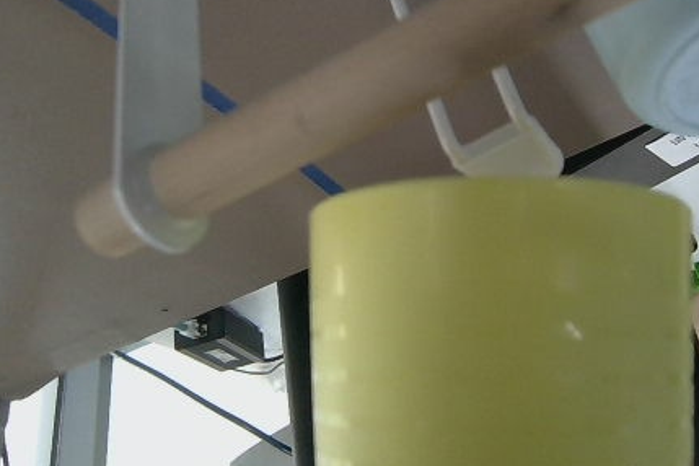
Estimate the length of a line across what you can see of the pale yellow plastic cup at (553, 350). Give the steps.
True span ≈ 5.3 cm
Edges: (312, 350), (693, 350)
Span in pixels = 693 − 312 = 381 px
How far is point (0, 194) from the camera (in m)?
0.399
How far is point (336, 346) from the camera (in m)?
0.099
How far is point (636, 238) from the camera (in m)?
0.097
